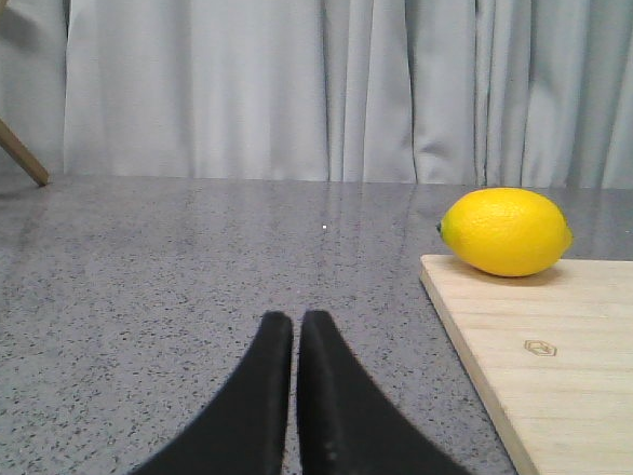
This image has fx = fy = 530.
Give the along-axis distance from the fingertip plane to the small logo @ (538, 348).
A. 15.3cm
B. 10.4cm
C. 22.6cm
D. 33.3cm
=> A
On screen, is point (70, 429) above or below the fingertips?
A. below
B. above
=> A
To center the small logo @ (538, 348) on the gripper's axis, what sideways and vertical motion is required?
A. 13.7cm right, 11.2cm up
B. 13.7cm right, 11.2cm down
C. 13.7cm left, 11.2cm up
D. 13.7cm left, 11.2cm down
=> B
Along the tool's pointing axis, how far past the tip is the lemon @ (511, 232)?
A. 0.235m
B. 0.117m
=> A
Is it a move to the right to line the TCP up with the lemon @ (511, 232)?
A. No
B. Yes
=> B
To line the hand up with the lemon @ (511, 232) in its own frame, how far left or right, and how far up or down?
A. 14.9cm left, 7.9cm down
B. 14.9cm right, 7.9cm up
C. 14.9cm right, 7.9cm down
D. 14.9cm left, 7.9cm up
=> C
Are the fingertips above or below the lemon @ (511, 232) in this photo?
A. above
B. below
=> B
